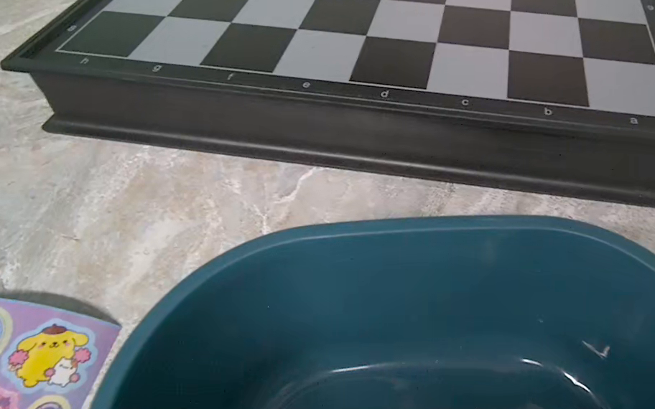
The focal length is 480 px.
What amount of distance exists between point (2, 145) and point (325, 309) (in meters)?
0.215

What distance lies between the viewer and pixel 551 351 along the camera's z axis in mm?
169

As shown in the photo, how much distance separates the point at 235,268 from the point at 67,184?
6.02 inches

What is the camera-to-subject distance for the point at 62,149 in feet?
0.932

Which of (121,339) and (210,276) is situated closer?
(210,276)

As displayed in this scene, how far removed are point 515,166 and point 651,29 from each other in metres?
0.114

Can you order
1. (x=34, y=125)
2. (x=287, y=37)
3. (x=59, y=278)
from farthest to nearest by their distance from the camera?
(x=34, y=125) → (x=287, y=37) → (x=59, y=278)

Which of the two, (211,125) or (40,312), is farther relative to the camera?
(211,125)

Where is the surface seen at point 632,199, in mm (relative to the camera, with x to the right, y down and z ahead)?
(150, -2, 215)

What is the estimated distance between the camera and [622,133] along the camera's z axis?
20.1 cm

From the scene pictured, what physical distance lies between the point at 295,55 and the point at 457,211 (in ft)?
0.361

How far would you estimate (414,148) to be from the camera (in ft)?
0.809

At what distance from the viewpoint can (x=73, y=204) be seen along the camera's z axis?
259 millimetres

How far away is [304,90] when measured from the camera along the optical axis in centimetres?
23.4

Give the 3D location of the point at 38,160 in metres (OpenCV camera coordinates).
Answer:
(-0.145, -0.023, 0.282)

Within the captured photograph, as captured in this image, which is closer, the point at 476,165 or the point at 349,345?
the point at 349,345

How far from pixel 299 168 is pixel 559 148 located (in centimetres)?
13.1

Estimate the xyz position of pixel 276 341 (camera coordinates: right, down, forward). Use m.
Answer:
(-0.015, 0.044, 0.177)

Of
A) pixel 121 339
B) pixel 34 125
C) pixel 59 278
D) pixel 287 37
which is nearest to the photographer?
pixel 121 339

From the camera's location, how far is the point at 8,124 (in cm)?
30.3

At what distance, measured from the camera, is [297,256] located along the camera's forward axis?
0.159m

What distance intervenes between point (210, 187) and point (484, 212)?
135 millimetres

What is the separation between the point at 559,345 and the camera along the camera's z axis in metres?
0.166
